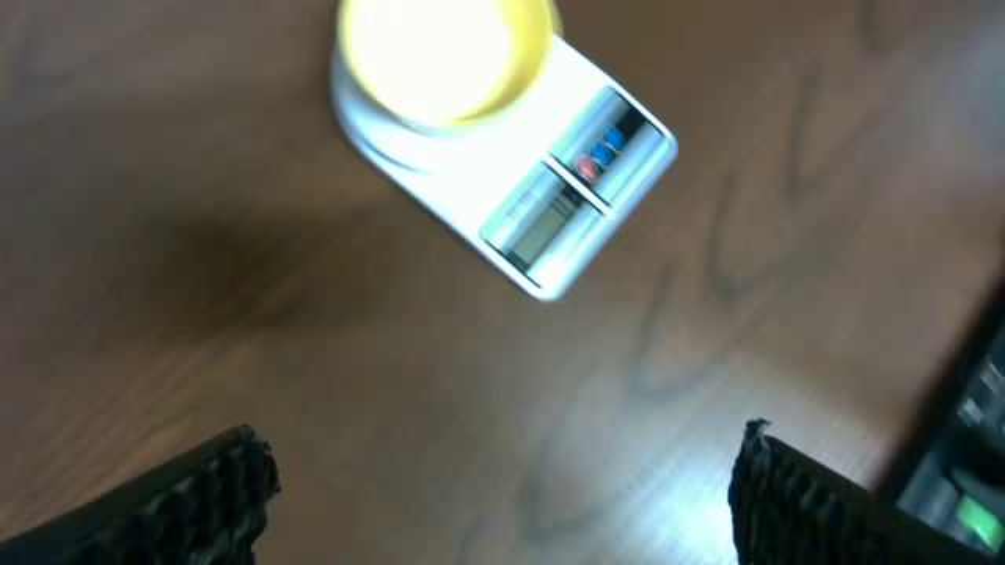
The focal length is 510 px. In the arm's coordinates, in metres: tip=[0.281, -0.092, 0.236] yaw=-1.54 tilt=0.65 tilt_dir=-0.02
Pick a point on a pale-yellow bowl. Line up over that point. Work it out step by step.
Pale-yellow bowl: pixel (445, 55)
Where the gripper would land: (490, 406)
Error right in the picture ≈ -0.031 m
Error up in the picture ≈ 0.218 m
Picture right, in the arm's axes = (cos(yaw), sin(yaw)) = (cos(-1.54), sin(-1.54)) = (0.031, -1.000)
Picture up, in the arm's axes = (-sin(yaw), cos(yaw)) = (1.000, 0.031)
Move = error right × picture right + error up × picture up = -0.031 × (0.031, -1.000) + 0.218 × (1.000, 0.031) = (0.217, 0.038) m
Target = tip + move = (0.281, -0.092) + (0.217, 0.038) = (0.498, -0.054) m
Distance to move = √(0.217² + 0.038²) = 0.220 m
Already lined up (within 0.02 m)? 0.220 ≥ 0.02, so no
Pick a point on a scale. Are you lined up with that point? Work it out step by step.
Scale: pixel (531, 179)
Where the gripper would land: (490, 406)
Error right in the picture ≈ 0.026 m
Error up in the picture ≈ 0.147 m
Picture right, in the arm's axes = (cos(yaw), sin(yaw)) = (cos(-1.54), sin(-1.54)) = (0.031, -1.000)
Picture up, in the arm's axes = (-sin(yaw), cos(yaw)) = (1.000, 0.031)
Move = error right × picture right + error up × picture up = 0.026 × (0.031, -1.000) + 0.147 × (1.000, 0.031) = (0.148, -0.021) m
Target = tip + move = (0.281, -0.092) + (0.148, -0.021) = (0.429, -0.113) m
Distance to move = √(0.148² + (-0.021)²) = 0.149 m
Lined up (within 0.02 m)? 0.149 ≥ 0.02, so no
